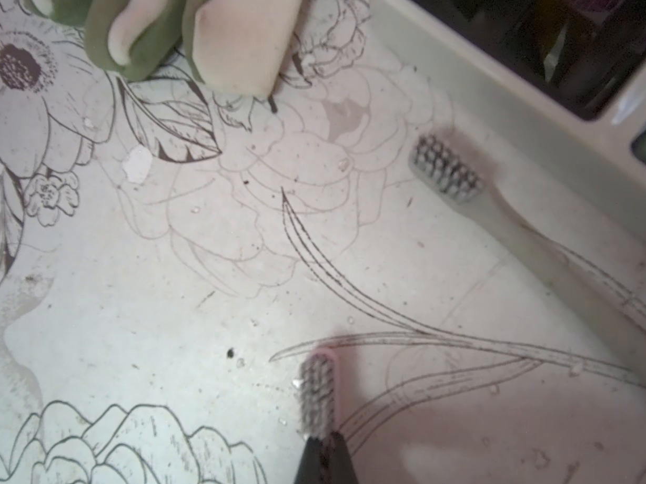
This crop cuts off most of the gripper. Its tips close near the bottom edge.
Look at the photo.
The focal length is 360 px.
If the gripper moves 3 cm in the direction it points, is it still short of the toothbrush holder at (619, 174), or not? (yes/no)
No
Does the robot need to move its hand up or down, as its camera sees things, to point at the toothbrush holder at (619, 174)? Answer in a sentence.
To point straight at the toothbrush holder at (619, 174), the robot's hand shifts in its camera picture up.
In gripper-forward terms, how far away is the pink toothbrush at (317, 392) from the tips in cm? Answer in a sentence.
Only counting the approach direction, the pink toothbrush at (317, 392) is forward of the fingertip plane by 1.3 cm.
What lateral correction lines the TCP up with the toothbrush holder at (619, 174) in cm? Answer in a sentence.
Seen from the wrist camera, the toothbrush holder at (619, 174) is offset from the fingertips by 6.4 cm right.
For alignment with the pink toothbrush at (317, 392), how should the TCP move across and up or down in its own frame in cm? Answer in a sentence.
To face the pink toothbrush at (317, 392) head-on, the hand should translate 0.3 cm left and 0.9 cm up.
